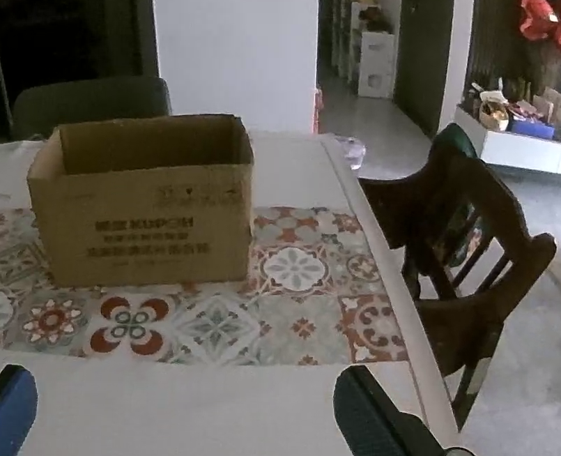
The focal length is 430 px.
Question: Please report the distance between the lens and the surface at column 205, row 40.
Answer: 1.430 meters

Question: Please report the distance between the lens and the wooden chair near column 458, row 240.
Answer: 0.690 meters

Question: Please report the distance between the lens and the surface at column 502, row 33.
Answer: 2.172 meters

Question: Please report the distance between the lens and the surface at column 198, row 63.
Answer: 1.475 meters

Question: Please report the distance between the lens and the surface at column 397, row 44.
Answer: 3.338 meters

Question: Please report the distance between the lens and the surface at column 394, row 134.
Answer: 2.955 meters

